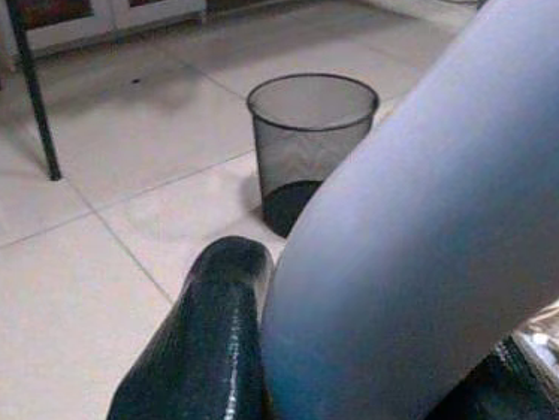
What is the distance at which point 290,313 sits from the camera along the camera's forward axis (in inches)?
2.41

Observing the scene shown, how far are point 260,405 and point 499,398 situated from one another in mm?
23

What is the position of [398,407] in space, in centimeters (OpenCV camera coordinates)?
(1.2, 2.0, 6.1)

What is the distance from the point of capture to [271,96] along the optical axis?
107.4cm

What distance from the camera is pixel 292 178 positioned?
100.7cm

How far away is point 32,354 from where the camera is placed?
0.873 metres

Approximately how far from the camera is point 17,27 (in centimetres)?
107.4

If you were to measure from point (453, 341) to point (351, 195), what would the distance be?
0.017m

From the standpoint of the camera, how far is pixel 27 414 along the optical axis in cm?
79.9

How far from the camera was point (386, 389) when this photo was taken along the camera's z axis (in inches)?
2.38

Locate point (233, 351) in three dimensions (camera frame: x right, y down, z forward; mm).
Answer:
(-5, 14, 60)

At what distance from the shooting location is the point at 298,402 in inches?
2.46

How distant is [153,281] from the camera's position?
982 millimetres

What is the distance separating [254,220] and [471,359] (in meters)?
1.053

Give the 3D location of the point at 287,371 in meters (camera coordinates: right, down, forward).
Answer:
(0.001, 0.016, 0.062)

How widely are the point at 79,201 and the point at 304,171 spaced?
1.525 feet
